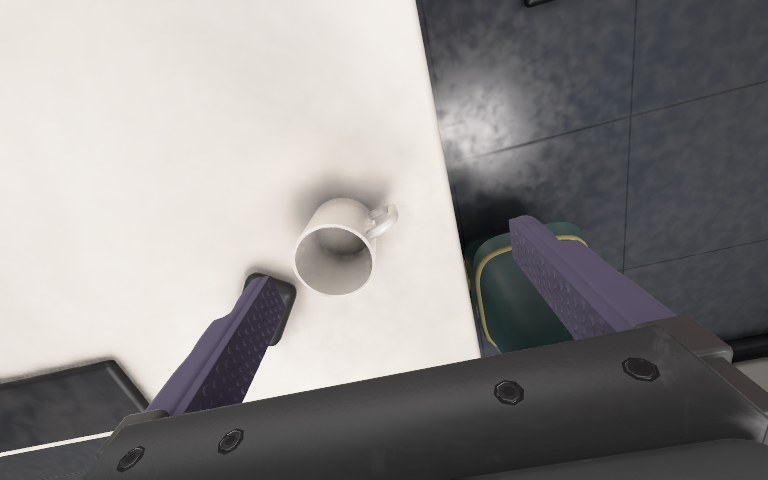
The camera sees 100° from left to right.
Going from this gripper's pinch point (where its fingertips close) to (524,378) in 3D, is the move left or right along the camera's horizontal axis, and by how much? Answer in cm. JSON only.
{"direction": "right", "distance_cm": 2.1}

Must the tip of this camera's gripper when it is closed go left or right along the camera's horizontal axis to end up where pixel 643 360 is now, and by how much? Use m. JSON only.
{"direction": "right", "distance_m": 0.039}

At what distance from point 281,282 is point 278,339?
3.62 inches

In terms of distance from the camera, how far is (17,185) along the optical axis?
1.302ft

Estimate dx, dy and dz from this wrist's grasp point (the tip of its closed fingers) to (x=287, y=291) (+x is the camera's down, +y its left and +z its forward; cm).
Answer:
(5.6, 13.0, 27.9)

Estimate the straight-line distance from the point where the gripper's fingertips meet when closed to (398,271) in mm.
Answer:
297

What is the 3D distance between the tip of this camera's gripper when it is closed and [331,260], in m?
0.27

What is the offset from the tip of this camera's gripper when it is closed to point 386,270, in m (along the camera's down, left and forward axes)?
(0.029, -0.001, 0.294)

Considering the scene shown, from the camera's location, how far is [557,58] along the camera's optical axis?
99.7 cm

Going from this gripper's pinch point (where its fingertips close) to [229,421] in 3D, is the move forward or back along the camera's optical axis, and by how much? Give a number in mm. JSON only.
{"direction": "back", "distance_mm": 88}

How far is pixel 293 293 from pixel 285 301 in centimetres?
1.4

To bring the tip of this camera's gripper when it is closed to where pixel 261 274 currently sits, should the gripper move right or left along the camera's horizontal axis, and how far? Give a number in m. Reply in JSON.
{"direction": "left", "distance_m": 0.166}

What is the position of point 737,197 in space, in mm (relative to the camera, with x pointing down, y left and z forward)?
(-154, -1280, 1181)

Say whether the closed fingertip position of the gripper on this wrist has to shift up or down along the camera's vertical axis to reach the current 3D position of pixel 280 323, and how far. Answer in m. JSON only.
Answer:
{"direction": "down", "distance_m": 0.103}

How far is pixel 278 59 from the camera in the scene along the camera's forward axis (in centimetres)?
34.1

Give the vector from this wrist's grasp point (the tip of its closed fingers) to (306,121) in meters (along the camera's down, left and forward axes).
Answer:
(-0.145, 0.090, 0.214)

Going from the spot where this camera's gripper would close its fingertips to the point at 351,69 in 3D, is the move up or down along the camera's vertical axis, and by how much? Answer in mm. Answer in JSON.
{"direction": "up", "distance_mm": 192}

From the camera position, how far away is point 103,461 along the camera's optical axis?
0.207 feet

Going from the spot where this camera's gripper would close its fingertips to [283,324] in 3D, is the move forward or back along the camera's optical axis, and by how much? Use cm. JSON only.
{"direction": "forward", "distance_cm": 30.3}
